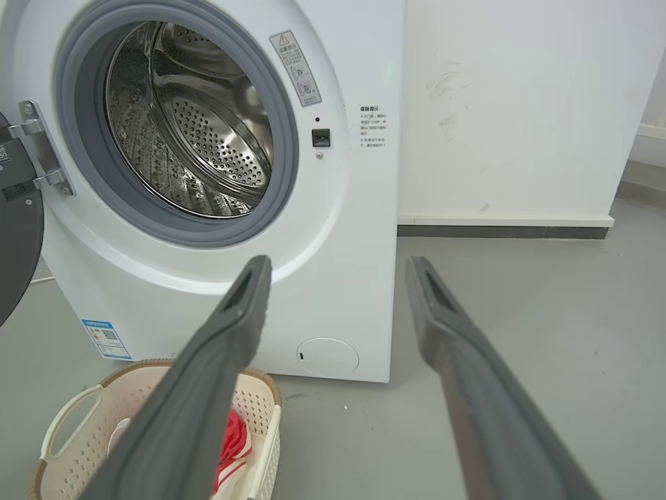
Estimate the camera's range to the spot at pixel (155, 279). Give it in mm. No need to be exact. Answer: 584
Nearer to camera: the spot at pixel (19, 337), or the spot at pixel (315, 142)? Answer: spot at pixel (315, 142)
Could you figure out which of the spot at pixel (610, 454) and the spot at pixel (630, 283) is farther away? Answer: spot at pixel (630, 283)
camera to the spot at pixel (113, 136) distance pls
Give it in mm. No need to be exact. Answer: 540
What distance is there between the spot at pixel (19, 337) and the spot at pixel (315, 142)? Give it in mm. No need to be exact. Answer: 971
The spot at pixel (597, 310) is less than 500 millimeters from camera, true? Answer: no
